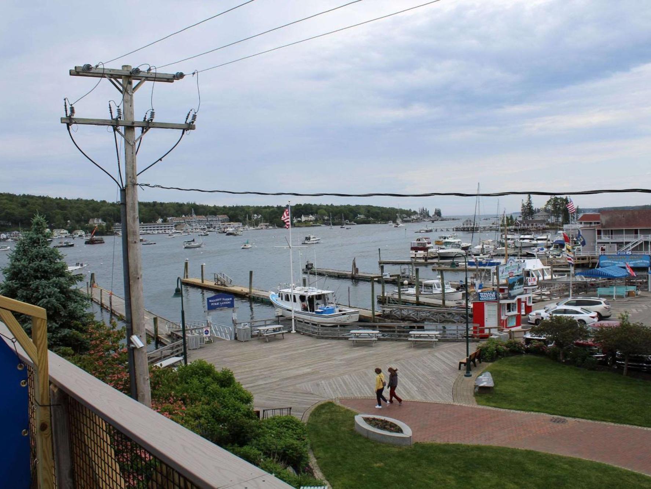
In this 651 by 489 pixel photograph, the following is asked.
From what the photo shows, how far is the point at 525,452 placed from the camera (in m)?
11.2

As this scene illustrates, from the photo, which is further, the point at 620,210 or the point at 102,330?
the point at 620,210

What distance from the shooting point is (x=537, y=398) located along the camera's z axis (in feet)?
48.7

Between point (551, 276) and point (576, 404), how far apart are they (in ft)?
126

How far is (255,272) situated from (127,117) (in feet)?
228

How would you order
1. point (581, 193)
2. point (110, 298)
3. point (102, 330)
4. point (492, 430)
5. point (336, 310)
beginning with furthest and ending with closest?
point (110, 298)
point (336, 310)
point (102, 330)
point (492, 430)
point (581, 193)

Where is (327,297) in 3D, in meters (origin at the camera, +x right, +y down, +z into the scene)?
(0.12, 3.44, 32.94)

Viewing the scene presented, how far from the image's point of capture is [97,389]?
8.16 ft

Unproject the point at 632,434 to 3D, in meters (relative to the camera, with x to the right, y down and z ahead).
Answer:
(7.44, 4.60, 12.29)

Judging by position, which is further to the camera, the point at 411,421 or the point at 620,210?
the point at 620,210

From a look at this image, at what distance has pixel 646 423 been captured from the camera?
1285 cm

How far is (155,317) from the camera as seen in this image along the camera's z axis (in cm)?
3072

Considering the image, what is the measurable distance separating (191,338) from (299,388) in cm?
789

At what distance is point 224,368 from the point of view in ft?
40.9

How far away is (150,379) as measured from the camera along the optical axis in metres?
11.1

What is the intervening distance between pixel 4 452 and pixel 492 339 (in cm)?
1968

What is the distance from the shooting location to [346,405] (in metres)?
14.8

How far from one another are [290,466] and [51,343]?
10.2 metres

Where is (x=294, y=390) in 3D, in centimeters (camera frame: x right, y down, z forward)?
(-100, 467, 1622)

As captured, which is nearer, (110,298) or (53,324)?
(53,324)

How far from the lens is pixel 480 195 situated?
8.91m

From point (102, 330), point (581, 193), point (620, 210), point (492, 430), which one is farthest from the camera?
point (620, 210)

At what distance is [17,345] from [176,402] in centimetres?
796
